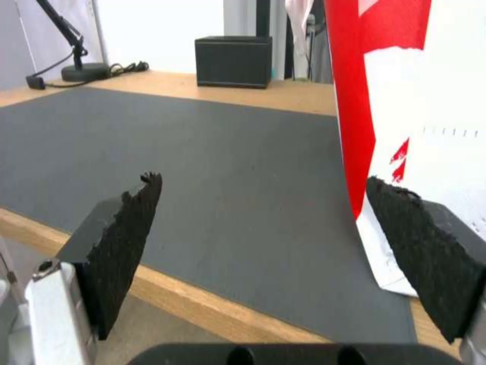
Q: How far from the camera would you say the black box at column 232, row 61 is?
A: 68.3 centimeters, roughly.
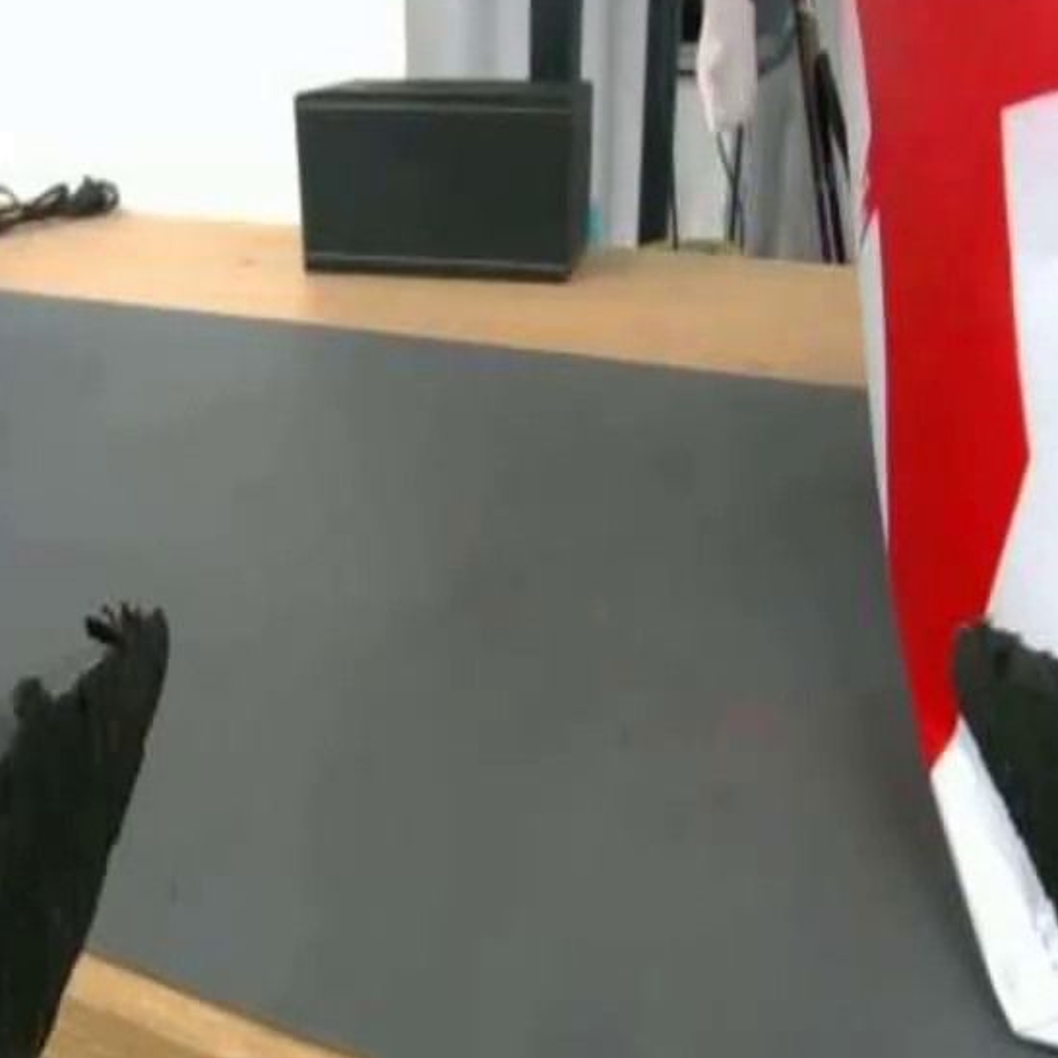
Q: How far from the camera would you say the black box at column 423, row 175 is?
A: 68.3 centimeters, roughly.
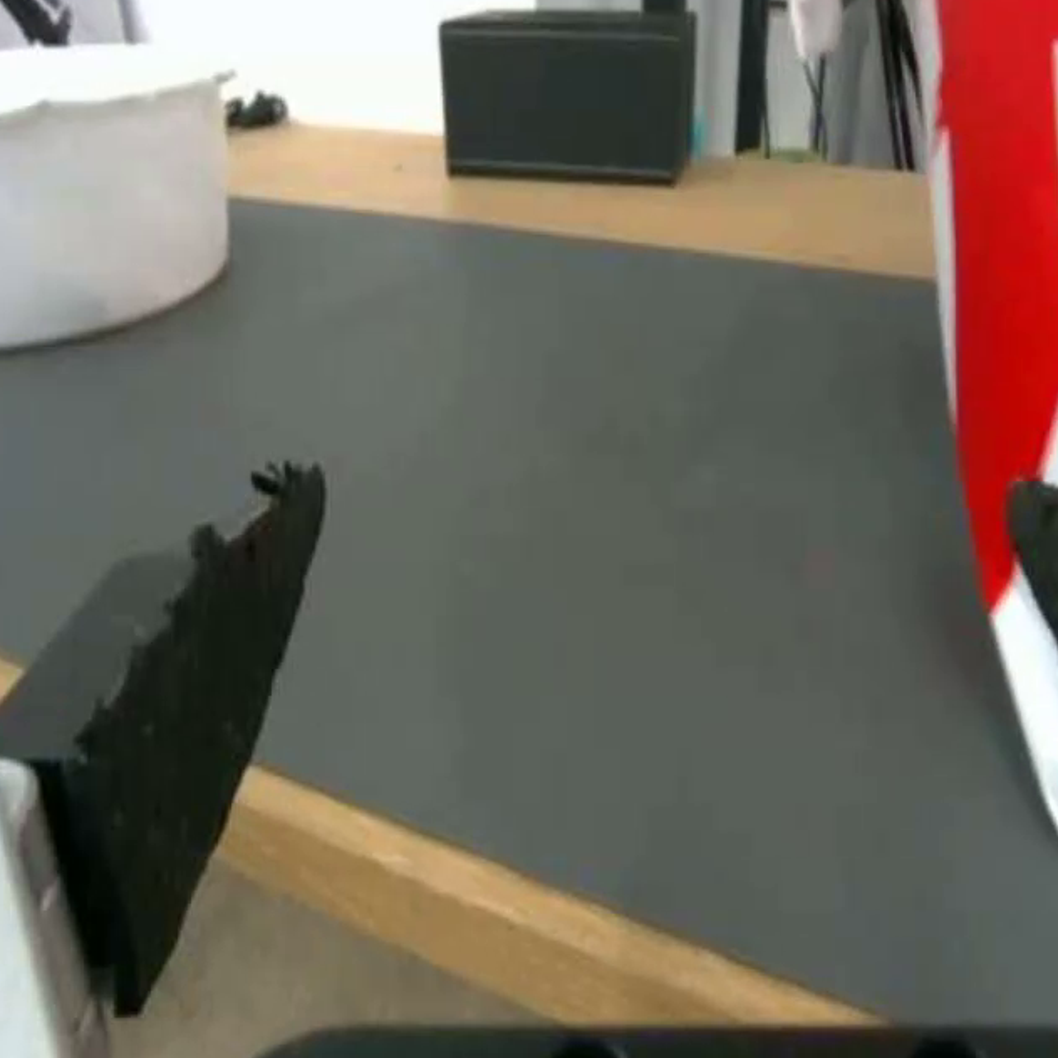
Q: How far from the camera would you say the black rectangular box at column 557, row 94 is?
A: 68.3 centimeters, roughly.
